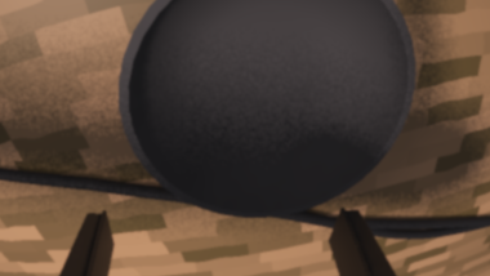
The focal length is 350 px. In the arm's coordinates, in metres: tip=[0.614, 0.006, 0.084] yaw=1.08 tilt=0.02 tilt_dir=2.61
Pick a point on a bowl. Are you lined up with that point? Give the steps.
Bowl: pixel (267, 80)
Spot straight below the gripper: (220, 177)
Offset right in the picture ≈ 0.016 m
Offset up in the picture ≈ 0.034 m
Picture right, in the arm's axes = (cos(yaw), sin(yaw)) = (cos(1.08), sin(1.08)) = (0.471, 0.882)
Picture up, in the arm's axes = (-sin(yaw), cos(yaw)) = (-0.882, 0.471)
Move = offset right * picture right + offset up * picture up = 0.016 * (0.471, 0.882) + 0.034 * (-0.882, 0.471) = (-0.022, 0.030) m
New position = tip + move = (0.614, 0.006) + (-0.022, 0.030) = (0.592, 0.036) m
Distance to move = sqrt((-0.022)^2 + 0.030^2) = 0.037 m
Lined up (within 0.02 m)? 0.037 >= 0.02, so no
